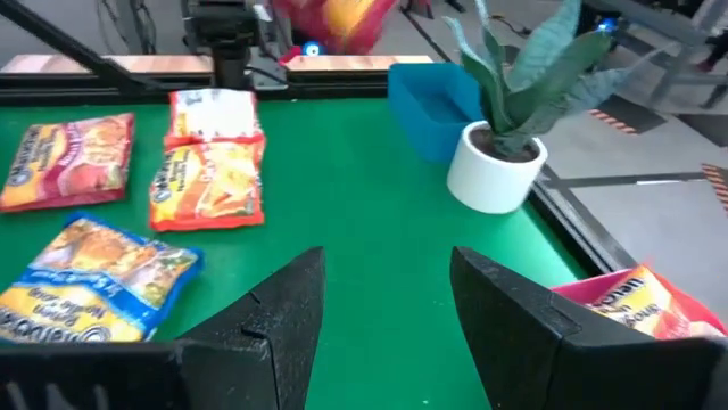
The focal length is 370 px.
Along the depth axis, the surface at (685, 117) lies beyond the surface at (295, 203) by 212.8 cm.
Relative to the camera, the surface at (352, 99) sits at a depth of 63.5 cm.
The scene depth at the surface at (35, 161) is 37.3 cm.
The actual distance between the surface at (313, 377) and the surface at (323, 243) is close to 13.9 cm.
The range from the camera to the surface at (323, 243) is 39.0 cm.
